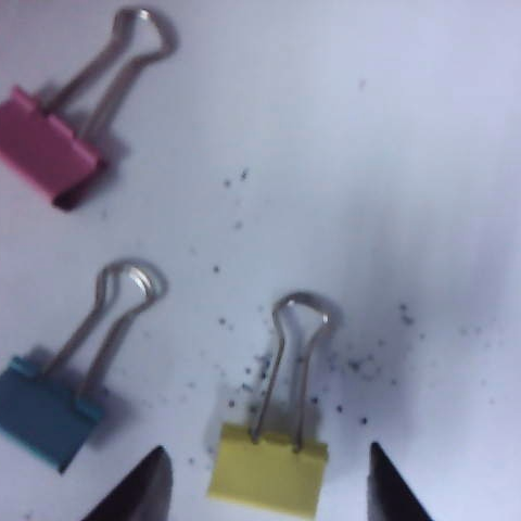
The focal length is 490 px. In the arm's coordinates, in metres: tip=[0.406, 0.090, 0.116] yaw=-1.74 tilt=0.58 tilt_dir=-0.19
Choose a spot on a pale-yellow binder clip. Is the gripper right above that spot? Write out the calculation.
Pale-yellow binder clip: pixel (267, 471)
Going straight down, the gripper lands at: (284, 410)
Gap right in the image ≈ -0.003 m
Gap up in the image ≈ -0.012 m
Image right, in the arm's axes = (cos(yaw), sin(yaw)) = (cos(-1.74), sin(-1.74)) = (-0.168, -0.986)
Image up, in the arm's axes = (-sin(yaw), cos(yaw)) = (0.986, -0.168)
Move = gap right × image right + gap up × image up = -0.003 × (-0.168, -0.986) + (-0.012) × (0.986, -0.168) = (-0.011, 0.005) m
New position = tip + move = (0.406, 0.090) + (-0.011, 0.005) = (0.395, 0.095) m
Length of the move = √((-0.011)² + 0.005²) = 0.012 m
Lined up (within 0.02 m)? 0.012 < 0.02, so yes
